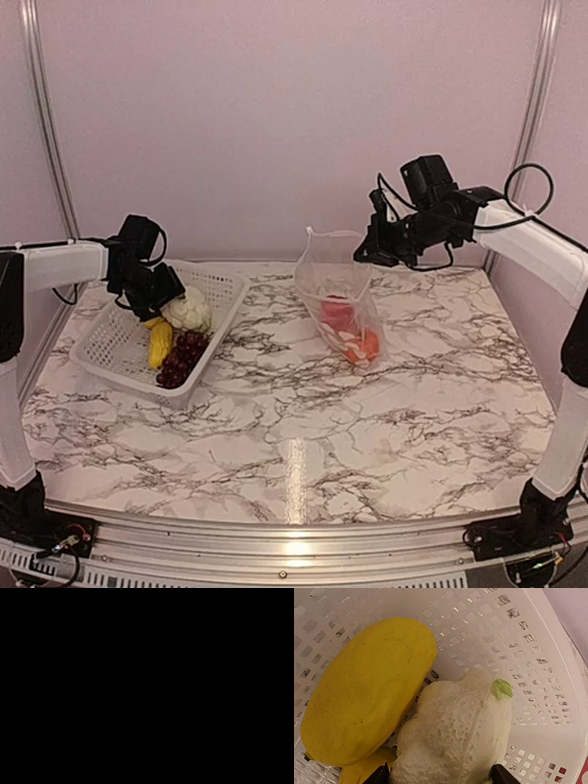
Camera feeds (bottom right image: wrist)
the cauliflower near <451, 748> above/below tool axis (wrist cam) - Up by 28 mm
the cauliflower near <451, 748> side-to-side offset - Right by 5 mm
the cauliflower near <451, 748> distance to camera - 77 mm
